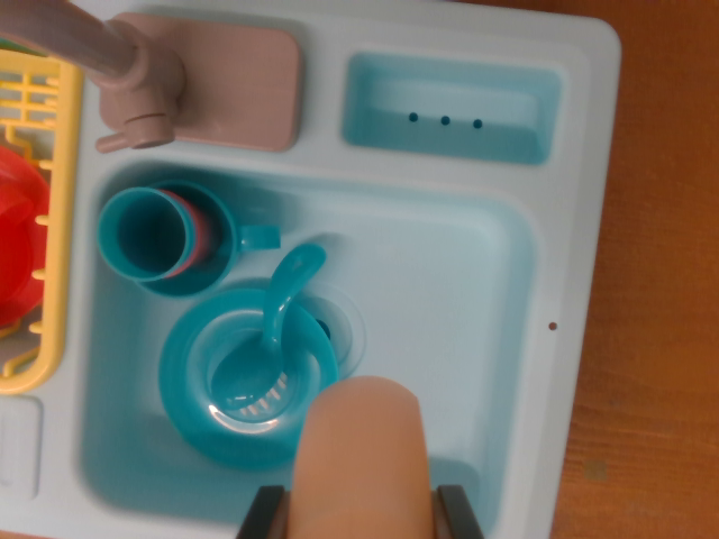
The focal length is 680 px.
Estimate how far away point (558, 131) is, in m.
0.299
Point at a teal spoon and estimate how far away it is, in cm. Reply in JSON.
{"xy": [251, 370], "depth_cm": 35.1}
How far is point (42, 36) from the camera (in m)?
0.197
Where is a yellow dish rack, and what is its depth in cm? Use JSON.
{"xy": [46, 84], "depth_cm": 33.5}
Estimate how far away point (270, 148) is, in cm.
29.1
